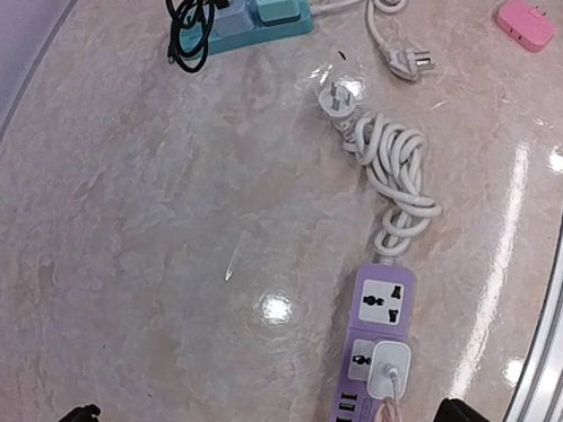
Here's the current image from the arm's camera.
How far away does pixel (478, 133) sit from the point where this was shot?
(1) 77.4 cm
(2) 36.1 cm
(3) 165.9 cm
(2)
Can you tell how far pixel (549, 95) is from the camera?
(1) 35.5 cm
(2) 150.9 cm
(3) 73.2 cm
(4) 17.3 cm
(1)
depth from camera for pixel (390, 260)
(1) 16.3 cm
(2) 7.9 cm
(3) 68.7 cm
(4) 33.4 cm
(4)
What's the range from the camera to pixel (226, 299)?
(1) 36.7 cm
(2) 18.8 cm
(1)
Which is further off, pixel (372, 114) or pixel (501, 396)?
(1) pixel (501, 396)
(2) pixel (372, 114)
(2)
